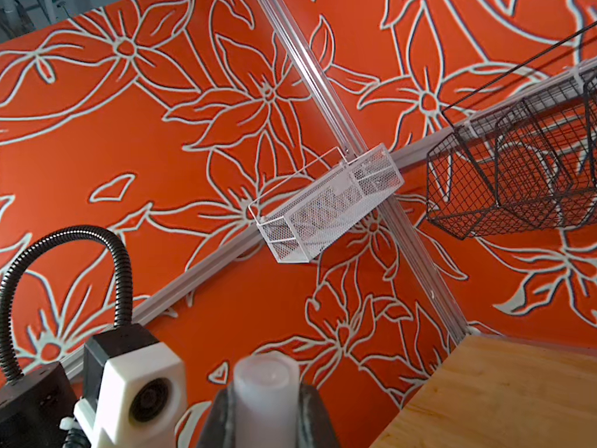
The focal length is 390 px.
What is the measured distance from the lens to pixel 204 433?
3.19 inches

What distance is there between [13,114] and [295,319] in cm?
62.7

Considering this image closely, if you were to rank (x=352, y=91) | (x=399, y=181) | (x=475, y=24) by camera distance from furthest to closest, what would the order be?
(x=352, y=91)
(x=399, y=181)
(x=475, y=24)

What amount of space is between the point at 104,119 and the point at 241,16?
0.371 m

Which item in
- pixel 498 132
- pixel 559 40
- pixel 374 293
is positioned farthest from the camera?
pixel 374 293

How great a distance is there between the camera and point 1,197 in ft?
2.006

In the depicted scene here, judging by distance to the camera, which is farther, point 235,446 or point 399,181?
point 399,181

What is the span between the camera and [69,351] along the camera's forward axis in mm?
634

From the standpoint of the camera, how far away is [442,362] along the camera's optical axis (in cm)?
93.5

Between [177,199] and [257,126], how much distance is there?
22.5cm

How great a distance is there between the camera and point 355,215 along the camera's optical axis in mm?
708

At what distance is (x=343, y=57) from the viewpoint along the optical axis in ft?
2.593

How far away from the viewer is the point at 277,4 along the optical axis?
0.839m

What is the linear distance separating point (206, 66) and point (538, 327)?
796 mm

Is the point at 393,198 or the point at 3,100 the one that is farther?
the point at 393,198

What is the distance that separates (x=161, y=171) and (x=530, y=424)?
2.328 ft

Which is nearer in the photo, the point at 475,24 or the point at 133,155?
the point at 475,24

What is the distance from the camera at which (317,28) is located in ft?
2.629

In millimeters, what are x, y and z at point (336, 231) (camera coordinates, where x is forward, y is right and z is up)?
(689, 62, -9)

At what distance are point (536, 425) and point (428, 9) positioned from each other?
1.972 ft

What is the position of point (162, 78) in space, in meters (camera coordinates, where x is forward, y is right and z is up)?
(0.741, -0.275, 0.275)

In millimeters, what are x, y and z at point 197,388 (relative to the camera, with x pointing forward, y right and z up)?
(713, -182, -269)

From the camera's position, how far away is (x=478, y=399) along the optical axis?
0.731 meters
